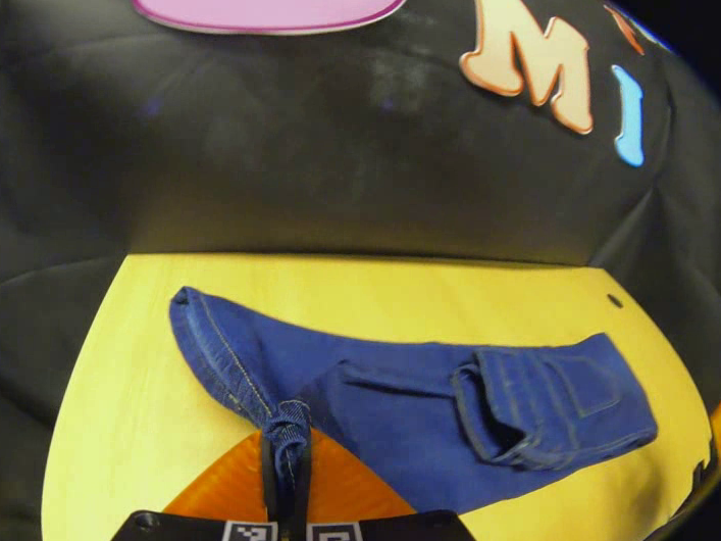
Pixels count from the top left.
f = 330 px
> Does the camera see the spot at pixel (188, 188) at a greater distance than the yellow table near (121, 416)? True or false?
true
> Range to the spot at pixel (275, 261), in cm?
46 cm
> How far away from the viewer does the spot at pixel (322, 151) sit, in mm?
362 mm
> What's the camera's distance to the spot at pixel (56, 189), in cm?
26 cm
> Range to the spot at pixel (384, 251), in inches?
20 in
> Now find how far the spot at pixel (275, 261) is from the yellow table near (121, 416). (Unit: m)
0.32 m
